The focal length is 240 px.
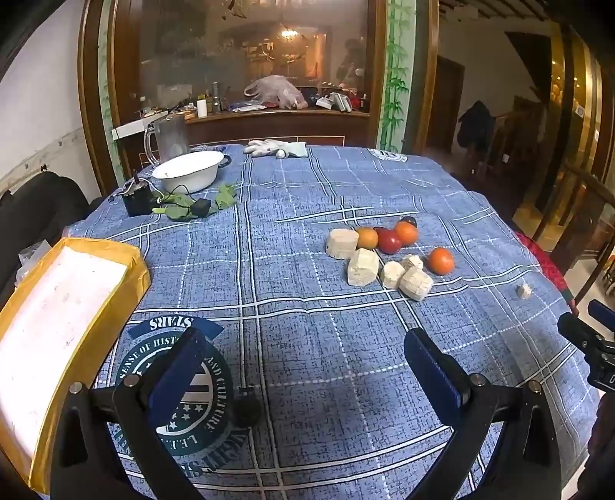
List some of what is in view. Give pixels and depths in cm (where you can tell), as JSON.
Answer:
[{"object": "red tomato", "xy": [388, 240], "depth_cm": 28.5}, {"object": "white bowl", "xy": [190, 171]}, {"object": "blue plaid tablecloth", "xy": [307, 239], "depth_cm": 30.7}, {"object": "yellow-orange fruit", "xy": [366, 237], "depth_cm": 28.3}, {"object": "clear jug", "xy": [168, 139]}]

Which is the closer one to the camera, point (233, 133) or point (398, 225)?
point (398, 225)

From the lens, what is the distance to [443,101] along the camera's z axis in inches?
122.35

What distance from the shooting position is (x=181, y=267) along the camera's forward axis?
0.868 feet

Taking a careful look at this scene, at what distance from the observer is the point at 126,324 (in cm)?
19.4

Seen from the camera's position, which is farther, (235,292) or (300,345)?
(235,292)

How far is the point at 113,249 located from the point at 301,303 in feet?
0.823

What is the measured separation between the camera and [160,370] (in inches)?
2.57

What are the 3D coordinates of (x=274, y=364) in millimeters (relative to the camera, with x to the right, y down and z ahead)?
(-25, 87, 183)

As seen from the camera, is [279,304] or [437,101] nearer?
[279,304]

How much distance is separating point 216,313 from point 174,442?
0.132 metres

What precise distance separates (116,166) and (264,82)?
39.35 inches

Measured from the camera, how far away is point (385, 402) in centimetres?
15.6

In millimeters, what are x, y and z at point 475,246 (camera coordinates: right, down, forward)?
(264, -20, 299)

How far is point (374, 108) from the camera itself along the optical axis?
2.712 feet

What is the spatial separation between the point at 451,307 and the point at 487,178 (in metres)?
3.158

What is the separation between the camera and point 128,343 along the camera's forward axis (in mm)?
177

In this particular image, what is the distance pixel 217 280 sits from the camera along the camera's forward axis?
0.250 meters
